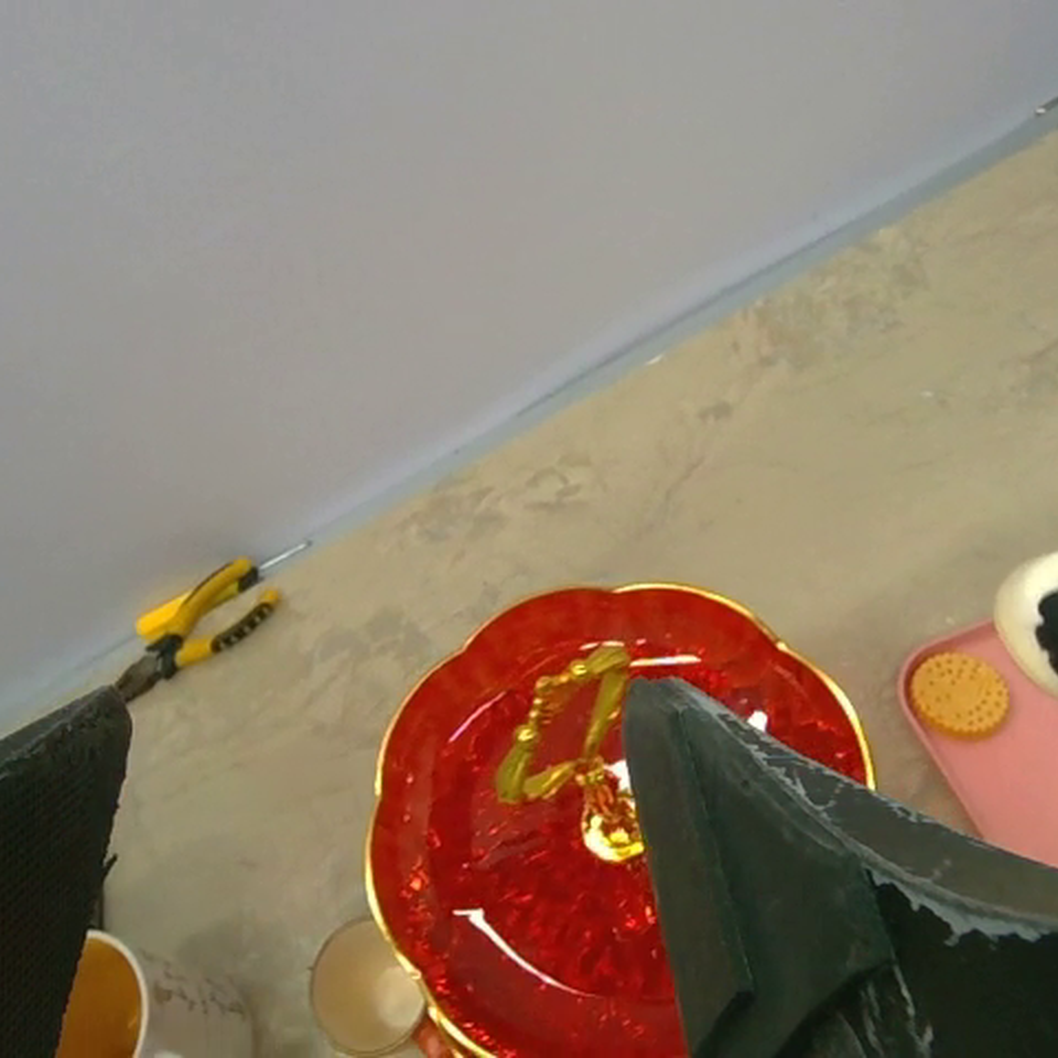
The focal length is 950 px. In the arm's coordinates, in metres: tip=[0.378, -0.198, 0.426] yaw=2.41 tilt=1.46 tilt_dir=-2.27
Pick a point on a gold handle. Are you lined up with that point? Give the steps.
Gold handle: pixel (611, 836)
Spot straight below the gripper: (571, 952)
Offset right in the picture ≈ 0.015 m
Offset up in the picture ≈ 0.035 m
Picture right, in the arm's axes = (cos(yaw), sin(yaw)) = (cos(2.41), sin(2.41)) = (-0.744, 0.668)
Picture up, in the arm's axes = (-sin(yaw), cos(yaw)) = (-0.668, -0.744)
Move = offset right * picture right + offset up * picture up = 0.015 * (-0.744, 0.668) + 0.035 * (-0.668, -0.744) = (-0.035, -0.016) m
Goal = tip + move = (0.378, -0.198) + (-0.035, -0.016) = (0.343, -0.214) m
Distance to move = sqrt((-0.035)^2 + (-0.016)^2) = 0.038 m
Lined up (within 0.02 m)? 0.038 >= 0.02, so no
